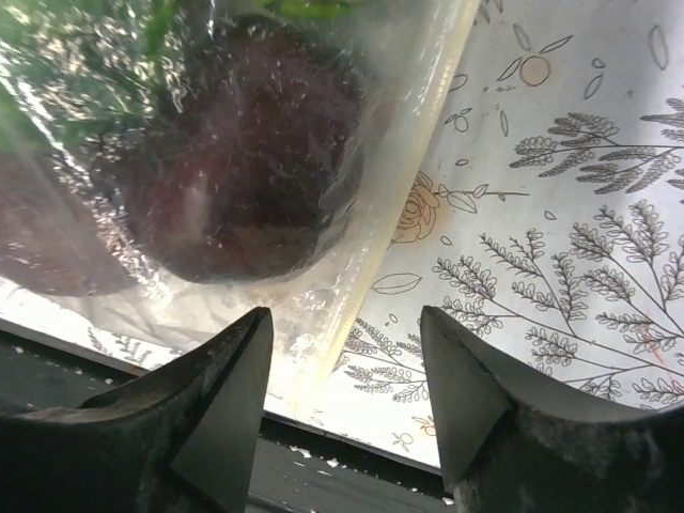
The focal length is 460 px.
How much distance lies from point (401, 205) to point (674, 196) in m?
0.090

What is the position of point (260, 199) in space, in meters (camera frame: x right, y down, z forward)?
(-0.025, -0.017, 0.140)

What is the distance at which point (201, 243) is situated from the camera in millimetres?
148

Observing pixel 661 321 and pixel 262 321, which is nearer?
pixel 262 321

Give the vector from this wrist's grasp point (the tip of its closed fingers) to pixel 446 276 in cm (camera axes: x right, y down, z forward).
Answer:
(3.9, -1.2, 3.1)

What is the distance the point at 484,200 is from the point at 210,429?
124mm

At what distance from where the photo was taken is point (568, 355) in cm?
17.2

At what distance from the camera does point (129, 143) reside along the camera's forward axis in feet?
0.458

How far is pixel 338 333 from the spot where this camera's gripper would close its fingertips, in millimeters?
58

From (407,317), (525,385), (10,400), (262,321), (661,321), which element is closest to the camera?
(525,385)

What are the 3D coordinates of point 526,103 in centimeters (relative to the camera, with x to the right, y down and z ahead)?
(6.2, -5.2, 15.4)

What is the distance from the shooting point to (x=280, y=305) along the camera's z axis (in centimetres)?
20.7

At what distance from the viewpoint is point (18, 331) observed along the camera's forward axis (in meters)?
0.287

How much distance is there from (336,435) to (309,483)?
3.6 cm

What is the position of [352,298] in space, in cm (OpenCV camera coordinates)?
(0.4, 1.8, 19.7)

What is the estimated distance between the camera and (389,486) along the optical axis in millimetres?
218

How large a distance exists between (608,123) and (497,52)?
0.043 meters

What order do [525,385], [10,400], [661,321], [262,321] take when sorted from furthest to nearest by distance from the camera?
[10,400], [661,321], [262,321], [525,385]

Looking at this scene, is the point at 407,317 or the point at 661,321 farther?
the point at 407,317

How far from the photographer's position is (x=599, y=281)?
162mm

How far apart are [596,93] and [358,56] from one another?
7.8cm

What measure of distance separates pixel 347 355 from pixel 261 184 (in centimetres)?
9.8

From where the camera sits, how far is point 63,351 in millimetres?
278

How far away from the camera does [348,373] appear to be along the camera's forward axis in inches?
8.23

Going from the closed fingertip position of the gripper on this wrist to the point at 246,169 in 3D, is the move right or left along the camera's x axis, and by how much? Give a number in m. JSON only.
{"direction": "left", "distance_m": 0.029}

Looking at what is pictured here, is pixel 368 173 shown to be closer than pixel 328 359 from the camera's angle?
Yes

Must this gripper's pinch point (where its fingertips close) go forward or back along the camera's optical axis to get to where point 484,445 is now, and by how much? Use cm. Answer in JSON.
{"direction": "back", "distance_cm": 6.6}
